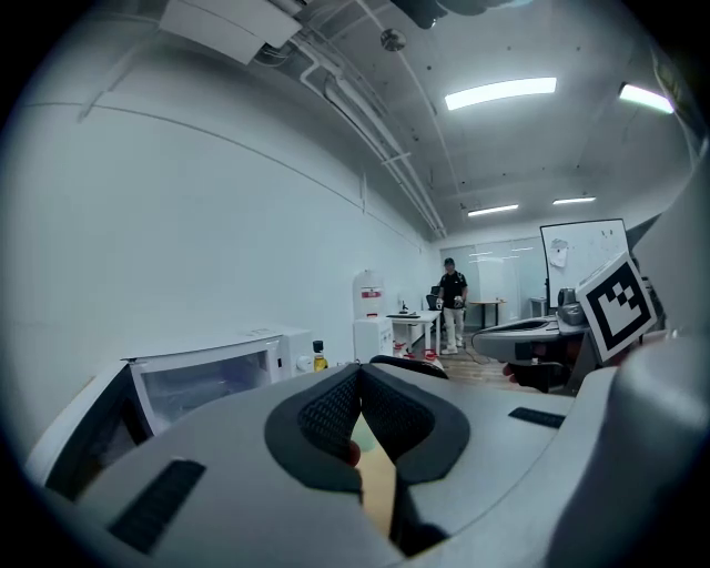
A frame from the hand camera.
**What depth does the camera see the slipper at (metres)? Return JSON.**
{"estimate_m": null}

